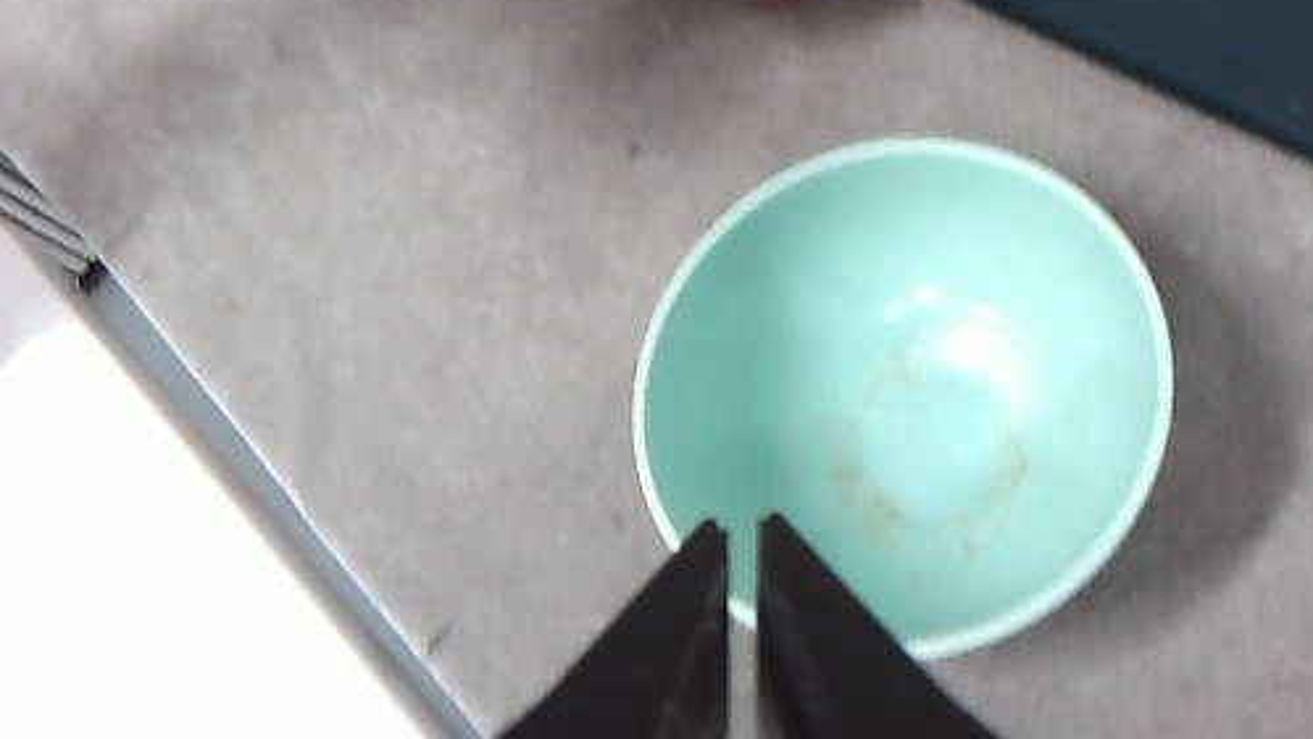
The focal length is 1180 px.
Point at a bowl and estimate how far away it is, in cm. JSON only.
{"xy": [906, 353], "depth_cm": 31.3}
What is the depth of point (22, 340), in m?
0.44
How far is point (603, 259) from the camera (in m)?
0.37
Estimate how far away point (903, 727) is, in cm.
8.1
